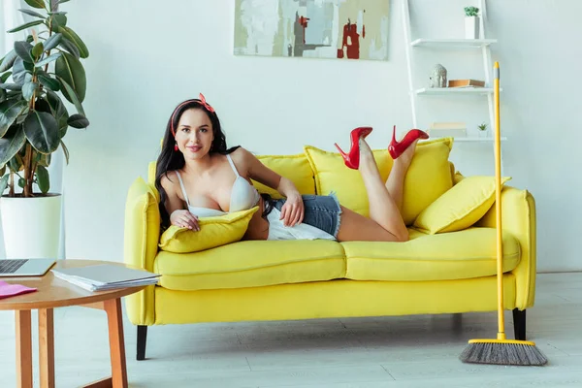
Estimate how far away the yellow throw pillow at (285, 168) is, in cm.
328.1
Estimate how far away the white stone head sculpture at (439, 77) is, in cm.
399.2
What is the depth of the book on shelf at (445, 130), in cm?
399.3
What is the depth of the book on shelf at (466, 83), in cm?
398.2
